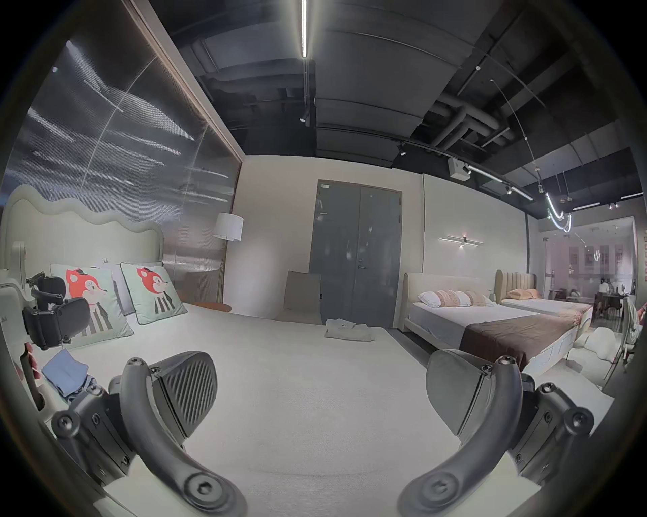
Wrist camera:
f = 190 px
<question>Estimate how far from the lens point [179, 240] is.</question>
<answer>Around 1.69 m.</answer>
<question>Point [454, 157] closer than point [468, 234]?</question>
<answer>yes</answer>
<question>Measure point [179, 240] to point [468, 234], straight line.</question>
<answer>Around 4.60 m.</answer>
<question>What's the depth of point [474, 330] in this frame?</question>
<answer>Point [474, 330] sits about 1.28 m away.</answer>
<question>Say the depth of point [441, 242].</question>
<answer>Somewhere near 3.00 m.</answer>
<question>Check: point [343, 288] nearer than 6 m to camera?</question>
<answer>yes</answer>
<question>Can you tell if point [241, 123] is more than 1.7 m away from the camera?</question>
<answer>yes</answer>
